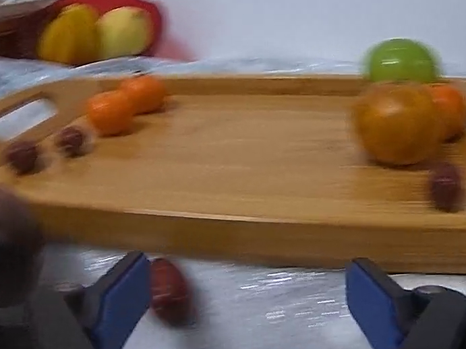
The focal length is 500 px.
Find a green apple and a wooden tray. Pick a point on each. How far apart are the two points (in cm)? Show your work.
Green apple: at (400, 57), depth: about 33.9 cm
Wooden tray: at (251, 170), depth: about 29.3 cm
Offset in the image plane: about 13.0 cm
Depth offset = 33.9 - 29.3 = 4.6 cm
Straight-line distance = sqrt(offset in the image plane^2 + depth offset^2) = sqrt(13.0^2 + 4.6^2) = 13.8 cm
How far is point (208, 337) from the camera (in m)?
0.18
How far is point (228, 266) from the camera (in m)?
0.21
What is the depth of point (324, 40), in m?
0.77
